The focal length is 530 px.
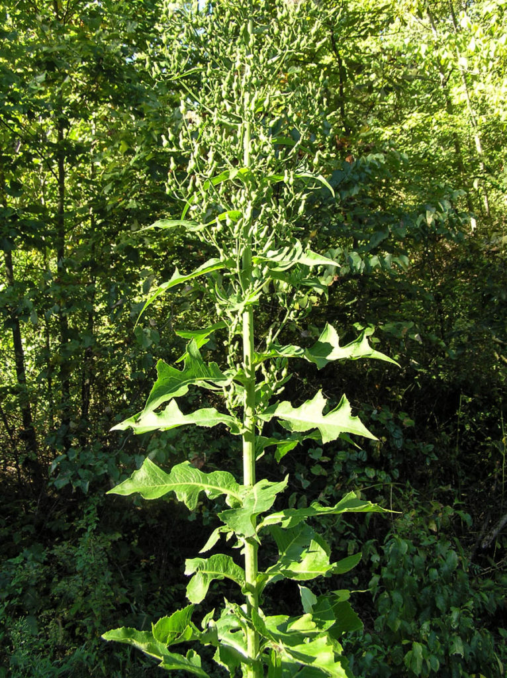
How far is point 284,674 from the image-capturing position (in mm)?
1661

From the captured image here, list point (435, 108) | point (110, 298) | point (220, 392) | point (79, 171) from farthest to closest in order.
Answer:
point (435, 108)
point (79, 171)
point (110, 298)
point (220, 392)

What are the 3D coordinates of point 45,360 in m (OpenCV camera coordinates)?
(-1.52, 0.16, 3.88)

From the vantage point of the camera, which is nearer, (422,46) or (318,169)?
(318,169)

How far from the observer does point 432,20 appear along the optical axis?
34.8 feet

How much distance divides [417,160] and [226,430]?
3.67 metres

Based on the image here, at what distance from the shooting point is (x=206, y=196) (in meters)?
1.71

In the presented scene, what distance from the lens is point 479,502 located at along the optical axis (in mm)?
4562

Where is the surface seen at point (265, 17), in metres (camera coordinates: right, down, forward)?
(0.06, -1.52, 2.50)

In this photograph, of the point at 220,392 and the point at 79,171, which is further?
the point at 79,171

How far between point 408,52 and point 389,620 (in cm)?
585

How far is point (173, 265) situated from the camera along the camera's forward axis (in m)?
4.12

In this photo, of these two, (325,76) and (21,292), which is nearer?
(21,292)

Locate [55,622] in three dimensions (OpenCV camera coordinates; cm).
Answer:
(-124, 177, 332)

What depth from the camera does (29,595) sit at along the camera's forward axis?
3.29m

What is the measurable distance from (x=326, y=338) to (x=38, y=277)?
3.48 metres

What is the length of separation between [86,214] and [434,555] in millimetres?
3531

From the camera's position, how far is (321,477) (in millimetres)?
4285

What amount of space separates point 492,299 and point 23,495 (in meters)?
4.07

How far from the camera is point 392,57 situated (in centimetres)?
448

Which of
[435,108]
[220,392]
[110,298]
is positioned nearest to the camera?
[220,392]

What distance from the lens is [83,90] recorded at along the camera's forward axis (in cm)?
411

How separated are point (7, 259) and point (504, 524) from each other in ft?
14.8
